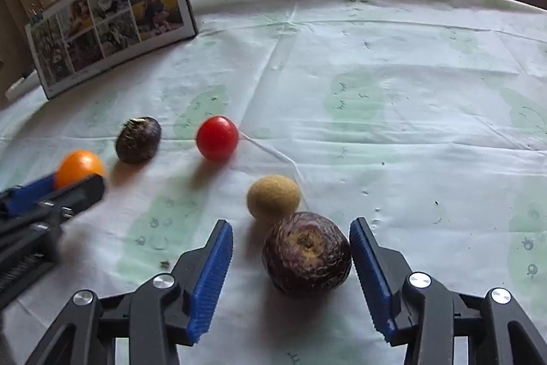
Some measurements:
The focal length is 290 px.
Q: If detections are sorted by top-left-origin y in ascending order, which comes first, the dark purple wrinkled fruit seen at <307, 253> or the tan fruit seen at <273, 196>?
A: the tan fruit
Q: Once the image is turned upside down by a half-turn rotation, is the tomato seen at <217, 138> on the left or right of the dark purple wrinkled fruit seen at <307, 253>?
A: right
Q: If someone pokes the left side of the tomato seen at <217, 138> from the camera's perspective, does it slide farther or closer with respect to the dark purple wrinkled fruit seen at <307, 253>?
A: closer
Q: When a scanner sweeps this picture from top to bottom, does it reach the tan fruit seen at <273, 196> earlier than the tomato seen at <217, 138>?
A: no
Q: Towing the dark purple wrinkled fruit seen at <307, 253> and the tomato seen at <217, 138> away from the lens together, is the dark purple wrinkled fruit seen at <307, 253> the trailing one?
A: yes
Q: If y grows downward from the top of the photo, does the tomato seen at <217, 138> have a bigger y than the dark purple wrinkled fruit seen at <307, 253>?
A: no
